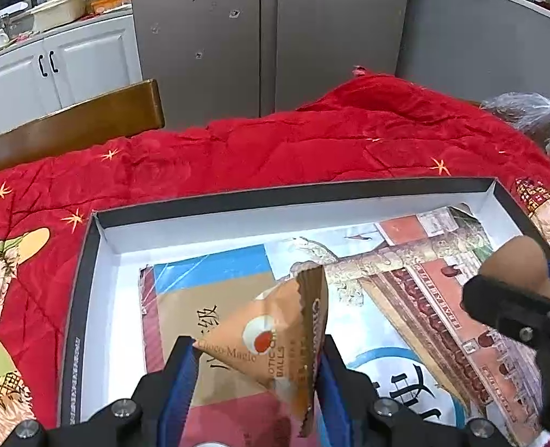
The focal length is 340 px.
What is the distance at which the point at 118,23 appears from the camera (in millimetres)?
1101

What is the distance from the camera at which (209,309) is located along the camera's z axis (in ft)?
0.59

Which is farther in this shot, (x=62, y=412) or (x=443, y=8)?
(x=443, y=8)

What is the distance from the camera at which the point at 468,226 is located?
0.23 meters

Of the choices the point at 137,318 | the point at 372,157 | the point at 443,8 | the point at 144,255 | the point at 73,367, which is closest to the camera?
the point at 73,367

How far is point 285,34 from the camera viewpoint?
37.44 inches

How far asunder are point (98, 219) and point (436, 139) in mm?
344

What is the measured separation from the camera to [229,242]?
21.3 cm

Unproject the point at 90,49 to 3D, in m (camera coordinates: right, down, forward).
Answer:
(-0.768, -0.773, 1.135)

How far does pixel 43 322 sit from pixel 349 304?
192 millimetres

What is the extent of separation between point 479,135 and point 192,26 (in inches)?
34.37

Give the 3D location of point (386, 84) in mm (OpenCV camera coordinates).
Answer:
(135, -170, 366)

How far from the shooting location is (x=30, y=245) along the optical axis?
0.21 m

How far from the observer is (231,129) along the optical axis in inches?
12.99

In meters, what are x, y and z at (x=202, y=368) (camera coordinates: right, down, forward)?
(-0.036, 0.073, 0.155)

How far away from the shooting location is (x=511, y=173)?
291mm

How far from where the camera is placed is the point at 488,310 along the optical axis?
107 mm

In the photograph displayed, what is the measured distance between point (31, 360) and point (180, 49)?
3.299 ft

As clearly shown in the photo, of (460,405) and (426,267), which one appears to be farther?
(426,267)

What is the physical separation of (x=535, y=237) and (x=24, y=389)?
1.192 ft

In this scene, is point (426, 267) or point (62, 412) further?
point (426, 267)

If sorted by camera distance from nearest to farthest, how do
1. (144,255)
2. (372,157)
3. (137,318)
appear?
(137,318) → (144,255) → (372,157)

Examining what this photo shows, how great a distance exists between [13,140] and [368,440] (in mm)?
548
